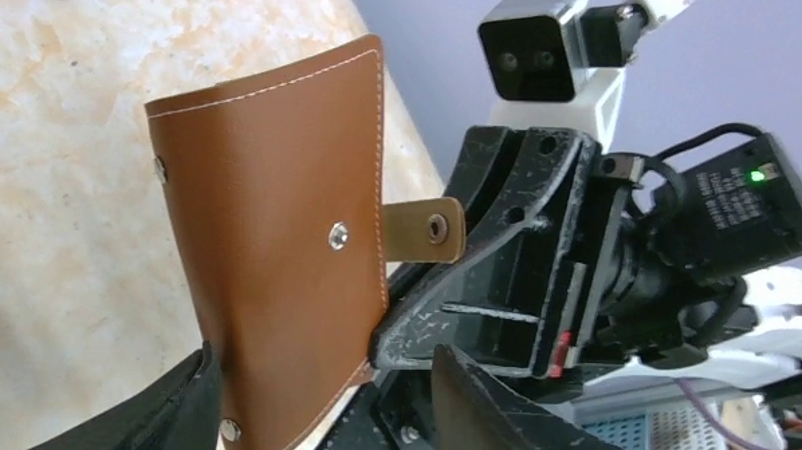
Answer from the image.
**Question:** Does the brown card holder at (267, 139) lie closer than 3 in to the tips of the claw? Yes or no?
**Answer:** yes

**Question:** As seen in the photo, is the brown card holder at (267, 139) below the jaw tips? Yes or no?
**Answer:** no

